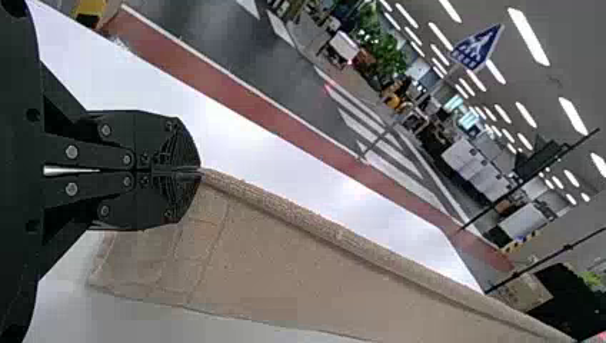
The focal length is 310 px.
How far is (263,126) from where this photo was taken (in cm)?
272.4

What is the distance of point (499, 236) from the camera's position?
19.958ft

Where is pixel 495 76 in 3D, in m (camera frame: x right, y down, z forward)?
(3.953, -1.932, 6.318)

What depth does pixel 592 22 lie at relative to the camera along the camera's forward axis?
3.272 metres

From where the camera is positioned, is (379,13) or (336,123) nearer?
(336,123)

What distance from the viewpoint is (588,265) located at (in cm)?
453.8

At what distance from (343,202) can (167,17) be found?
3194 mm

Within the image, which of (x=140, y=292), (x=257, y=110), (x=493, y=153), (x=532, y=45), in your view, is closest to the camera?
(x=140, y=292)

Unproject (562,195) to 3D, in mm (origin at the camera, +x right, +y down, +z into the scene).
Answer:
(5615, 540, 6636)

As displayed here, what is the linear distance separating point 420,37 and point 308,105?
4.920 meters

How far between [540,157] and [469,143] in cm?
253.3

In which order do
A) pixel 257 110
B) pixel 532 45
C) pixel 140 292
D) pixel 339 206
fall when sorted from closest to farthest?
pixel 140 292, pixel 339 206, pixel 257 110, pixel 532 45

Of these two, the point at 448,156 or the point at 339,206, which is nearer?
the point at 339,206

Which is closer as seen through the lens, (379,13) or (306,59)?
(306,59)

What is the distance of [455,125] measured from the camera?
7.226 metres

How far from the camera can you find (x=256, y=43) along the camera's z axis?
15.246 feet

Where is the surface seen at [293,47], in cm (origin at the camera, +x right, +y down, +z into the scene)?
(-19.7, -254.1, 641.4)

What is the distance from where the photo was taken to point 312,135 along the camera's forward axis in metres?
3.447

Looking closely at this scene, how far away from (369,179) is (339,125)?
1.150 metres

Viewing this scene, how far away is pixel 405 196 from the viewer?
4226mm

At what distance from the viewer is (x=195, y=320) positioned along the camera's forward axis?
26.3cm

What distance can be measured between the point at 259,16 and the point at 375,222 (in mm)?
6573

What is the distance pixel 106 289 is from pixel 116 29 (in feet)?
8.311
